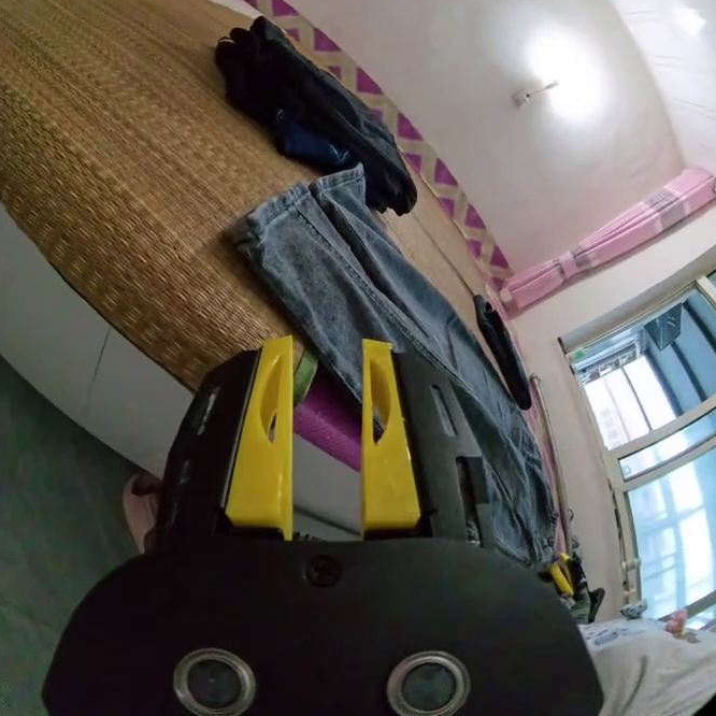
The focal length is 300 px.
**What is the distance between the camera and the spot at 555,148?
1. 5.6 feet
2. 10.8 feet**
1. 5.6 feet

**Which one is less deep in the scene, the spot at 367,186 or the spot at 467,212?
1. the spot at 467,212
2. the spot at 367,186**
2. the spot at 367,186

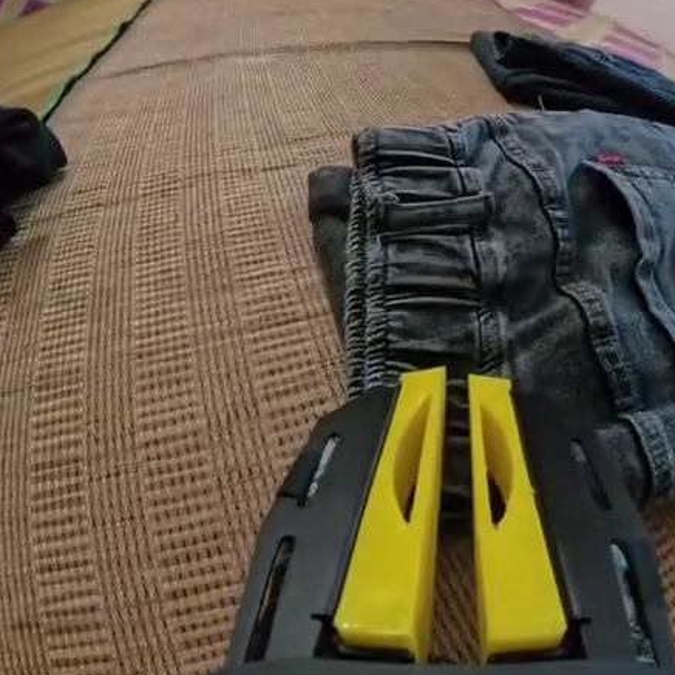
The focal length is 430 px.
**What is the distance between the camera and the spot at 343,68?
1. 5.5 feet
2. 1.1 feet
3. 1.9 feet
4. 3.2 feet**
3. 1.9 feet

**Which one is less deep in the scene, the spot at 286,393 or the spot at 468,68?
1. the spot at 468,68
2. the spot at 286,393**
2. the spot at 286,393

